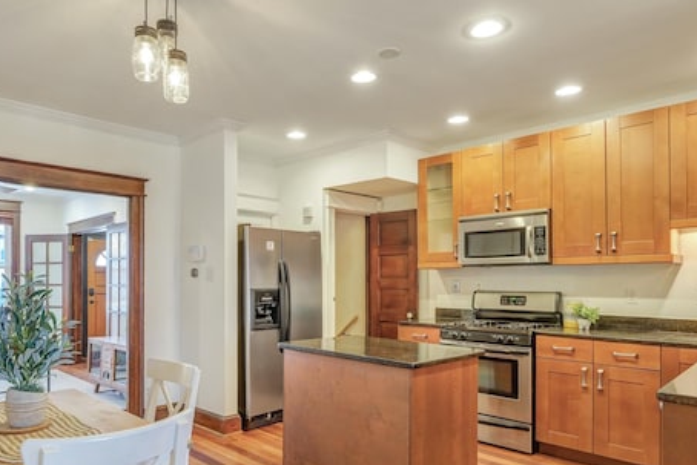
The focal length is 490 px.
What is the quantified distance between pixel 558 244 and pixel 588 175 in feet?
1.81

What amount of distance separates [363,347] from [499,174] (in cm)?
217

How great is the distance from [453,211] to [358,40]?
2184 mm

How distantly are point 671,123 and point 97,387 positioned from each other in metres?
6.28

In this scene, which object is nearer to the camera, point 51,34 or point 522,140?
point 51,34

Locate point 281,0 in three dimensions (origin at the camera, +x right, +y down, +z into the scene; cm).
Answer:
(-31, -106, 227)

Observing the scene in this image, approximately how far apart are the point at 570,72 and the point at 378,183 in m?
1.95

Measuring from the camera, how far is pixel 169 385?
4.25 meters

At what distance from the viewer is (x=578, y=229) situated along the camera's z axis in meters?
3.84

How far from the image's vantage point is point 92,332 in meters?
7.22

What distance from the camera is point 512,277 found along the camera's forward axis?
445 centimetres

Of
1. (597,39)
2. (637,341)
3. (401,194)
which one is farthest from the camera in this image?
(401,194)

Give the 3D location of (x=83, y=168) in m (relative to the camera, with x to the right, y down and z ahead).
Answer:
(-2.16, -0.52, 3.86)

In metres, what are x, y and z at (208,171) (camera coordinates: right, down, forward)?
(-1.24, -0.54, 4.26)

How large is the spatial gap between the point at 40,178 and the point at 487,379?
3.74m

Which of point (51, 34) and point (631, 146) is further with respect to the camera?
point (631, 146)

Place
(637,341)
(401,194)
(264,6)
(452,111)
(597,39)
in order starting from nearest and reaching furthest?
(264,6), (597,39), (637,341), (452,111), (401,194)

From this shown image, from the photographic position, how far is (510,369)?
3737 mm

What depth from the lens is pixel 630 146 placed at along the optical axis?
363 centimetres

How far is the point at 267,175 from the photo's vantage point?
5367 mm

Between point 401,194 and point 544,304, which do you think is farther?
point 401,194

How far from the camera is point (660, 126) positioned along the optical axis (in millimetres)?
3527

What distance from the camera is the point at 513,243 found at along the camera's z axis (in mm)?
4093
